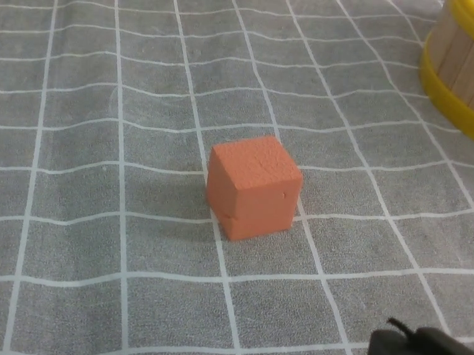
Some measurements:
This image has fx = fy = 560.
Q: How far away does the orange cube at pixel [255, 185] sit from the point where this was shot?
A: 10.5 inches
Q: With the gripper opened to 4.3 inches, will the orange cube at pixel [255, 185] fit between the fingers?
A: yep
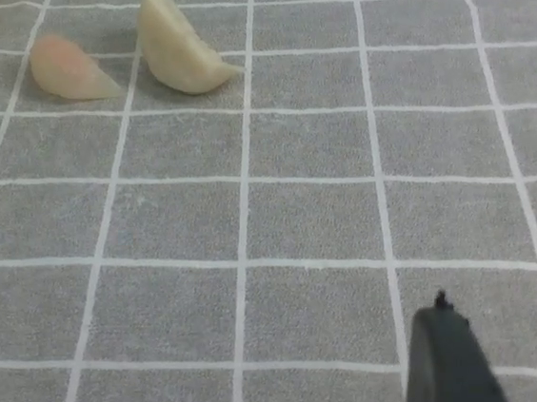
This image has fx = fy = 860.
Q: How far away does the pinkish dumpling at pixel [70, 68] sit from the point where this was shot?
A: 13.8 inches
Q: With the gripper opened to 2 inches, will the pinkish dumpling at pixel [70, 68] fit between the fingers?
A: yep
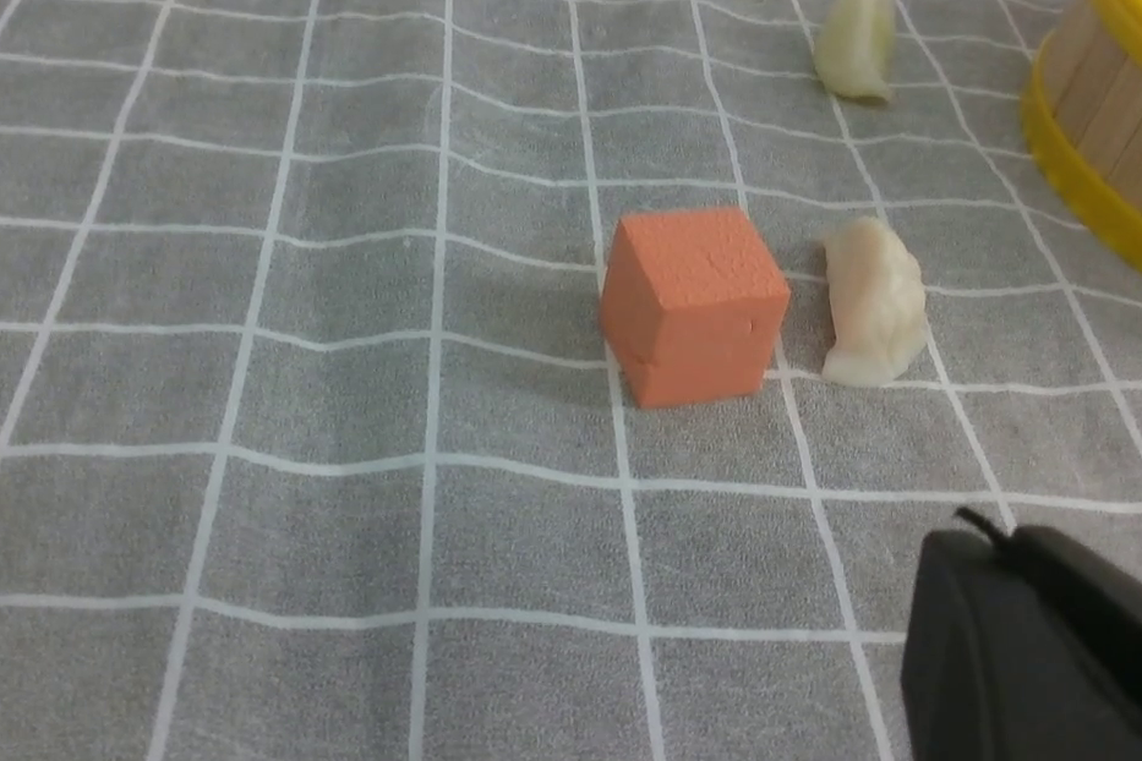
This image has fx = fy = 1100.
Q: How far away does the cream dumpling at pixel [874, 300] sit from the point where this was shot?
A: 12.4 inches
